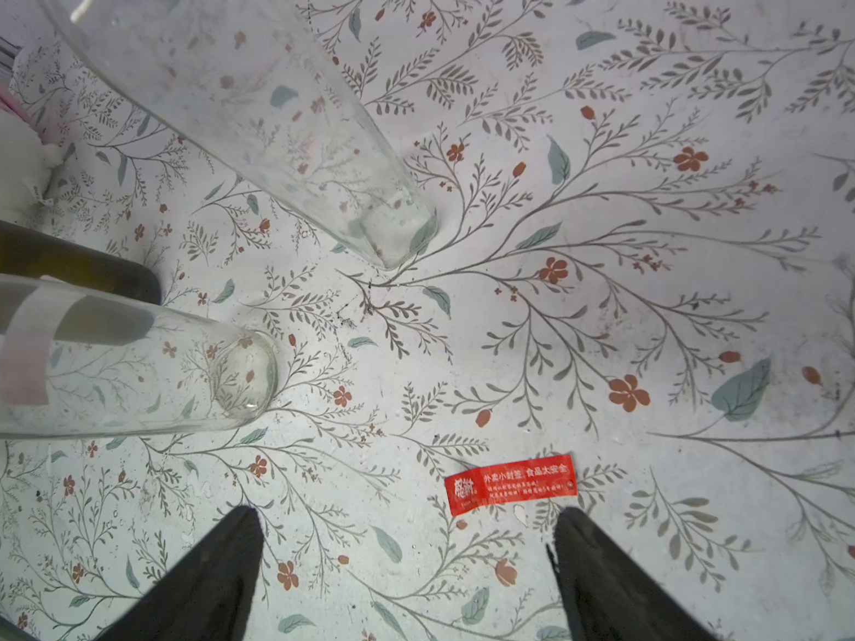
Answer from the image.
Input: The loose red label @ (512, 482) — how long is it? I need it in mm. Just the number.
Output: 73
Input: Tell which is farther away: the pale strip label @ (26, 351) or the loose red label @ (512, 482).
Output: loose red label
